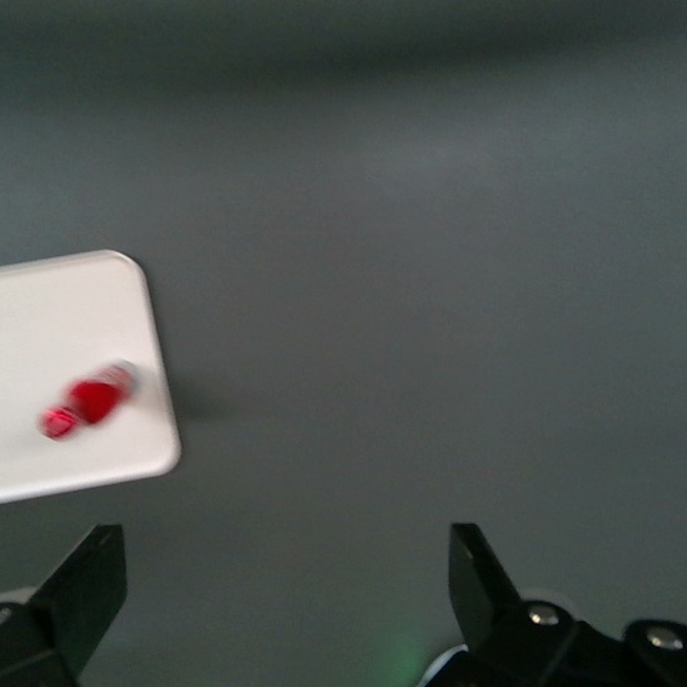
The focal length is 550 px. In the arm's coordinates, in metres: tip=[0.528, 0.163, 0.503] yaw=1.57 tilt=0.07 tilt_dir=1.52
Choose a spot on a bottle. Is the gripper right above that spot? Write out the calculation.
Bottle: at (98, 394)
Spot straight below the gripper: (277, 334)
Offset right in the image ~ -0.170 m
Offset up in the image ~ -0.037 m
Image right, in the arm's axes = (cos(yaw), sin(yaw)) = (cos(1.57), sin(1.57)) = (0.001, 1.000)
Image up, in the arm's axes = (-sin(yaw), cos(yaw)) = (-1.000, 0.001)
Move = offset right * image right + offset up * image up = -0.170 * (0.001, 1.000) + (-0.037) * (-1.000, 0.001) = (0.037, -0.170) m
Goal = tip + move = (0.528, 0.163) + (0.037, -0.170) = (0.565, -0.007) m
Length of the move = sqrt(0.037**2 + (-0.170)**2) = 0.174 m
Lined up (within 0.02 m)? 0.174 >= 0.02, so no
